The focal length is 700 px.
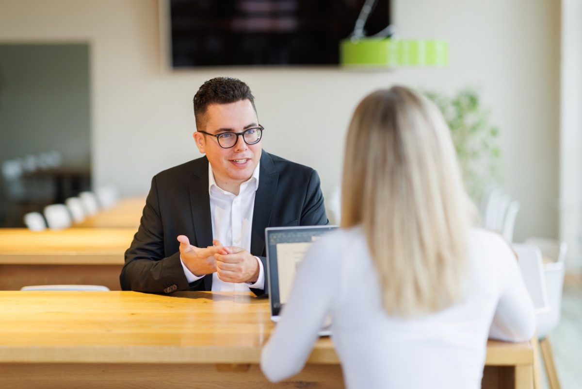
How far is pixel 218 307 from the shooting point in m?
2.22

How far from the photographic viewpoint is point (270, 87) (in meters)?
7.82

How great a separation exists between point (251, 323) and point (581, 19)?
6476mm

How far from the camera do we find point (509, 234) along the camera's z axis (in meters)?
5.94

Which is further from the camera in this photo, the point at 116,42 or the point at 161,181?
the point at 116,42

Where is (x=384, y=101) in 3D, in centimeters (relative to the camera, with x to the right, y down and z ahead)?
(21, -20, 154)

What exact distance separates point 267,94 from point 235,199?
17.3 ft

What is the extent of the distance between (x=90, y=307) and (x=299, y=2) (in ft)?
19.7

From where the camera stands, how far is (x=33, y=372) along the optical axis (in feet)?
7.22

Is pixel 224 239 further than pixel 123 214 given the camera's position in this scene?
No

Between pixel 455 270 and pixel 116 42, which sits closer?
pixel 455 270

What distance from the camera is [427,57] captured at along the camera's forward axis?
5.82 metres

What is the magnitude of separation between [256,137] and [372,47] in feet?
11.6

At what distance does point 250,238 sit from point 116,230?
7.73 feet

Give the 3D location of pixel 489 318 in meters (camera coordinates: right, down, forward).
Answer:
(0.46, 0.29, 1.62)

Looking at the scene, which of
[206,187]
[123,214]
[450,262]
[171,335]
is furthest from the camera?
[123,214]

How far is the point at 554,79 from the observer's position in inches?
302

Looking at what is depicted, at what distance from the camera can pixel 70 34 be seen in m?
7.88

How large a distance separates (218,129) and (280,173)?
31 centimetres

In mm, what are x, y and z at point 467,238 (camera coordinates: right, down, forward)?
(387, 97, 1539)

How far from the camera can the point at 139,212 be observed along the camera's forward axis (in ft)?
19.9

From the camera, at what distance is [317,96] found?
7832 millimetres

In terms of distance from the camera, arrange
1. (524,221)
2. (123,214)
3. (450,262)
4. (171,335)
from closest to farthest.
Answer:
1. (450,262)
2. (171,335)
3. (123,214)
4. (524,221)
